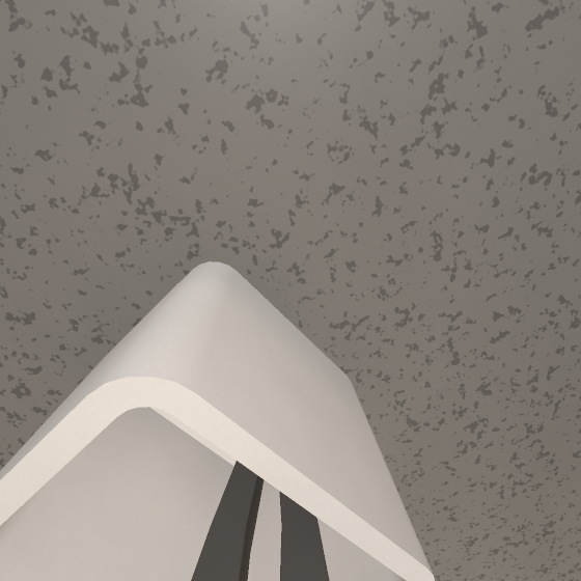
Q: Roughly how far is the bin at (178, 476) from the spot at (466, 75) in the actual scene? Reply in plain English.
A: Straight line: 19.1cm.
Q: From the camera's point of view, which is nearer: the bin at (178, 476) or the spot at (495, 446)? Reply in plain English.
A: Should be the bin at (178, 476).
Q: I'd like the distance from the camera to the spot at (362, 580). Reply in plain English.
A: Its depth is about 9.0cm.
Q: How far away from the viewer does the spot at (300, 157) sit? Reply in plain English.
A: Its depth is about 11.7cm.
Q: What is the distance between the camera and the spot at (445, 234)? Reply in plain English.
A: It's 13.2cm away.
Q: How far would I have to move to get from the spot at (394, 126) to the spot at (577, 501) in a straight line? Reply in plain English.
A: Close to 25.0cm.
